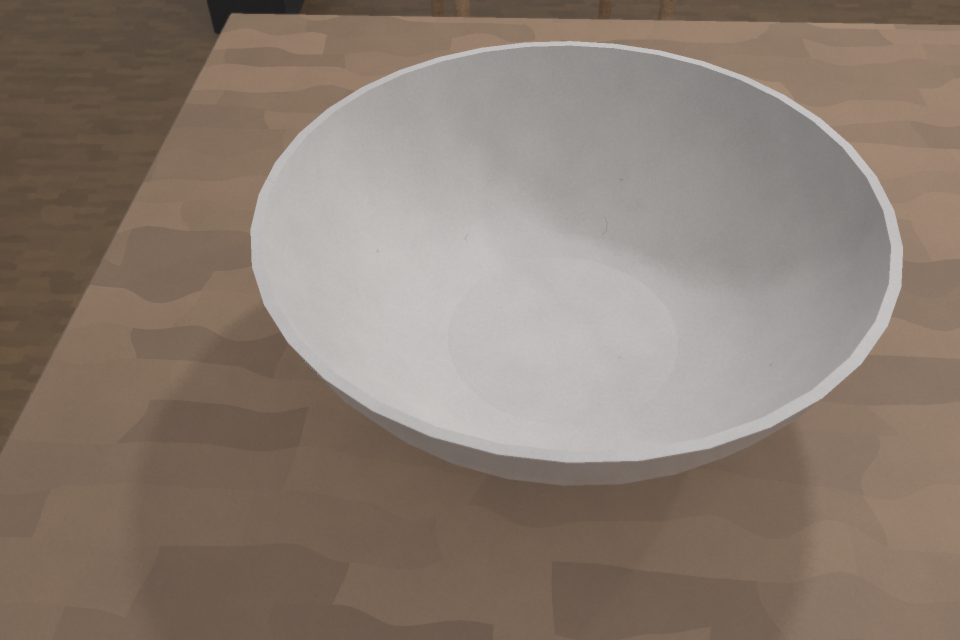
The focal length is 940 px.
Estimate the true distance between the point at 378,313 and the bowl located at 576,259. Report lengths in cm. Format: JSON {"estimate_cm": 7.5}
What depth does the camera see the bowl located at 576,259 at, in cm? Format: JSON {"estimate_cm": 32.7}
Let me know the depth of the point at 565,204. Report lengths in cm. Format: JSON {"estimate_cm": 33.5}
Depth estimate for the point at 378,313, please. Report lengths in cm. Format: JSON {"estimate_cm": 29.7}
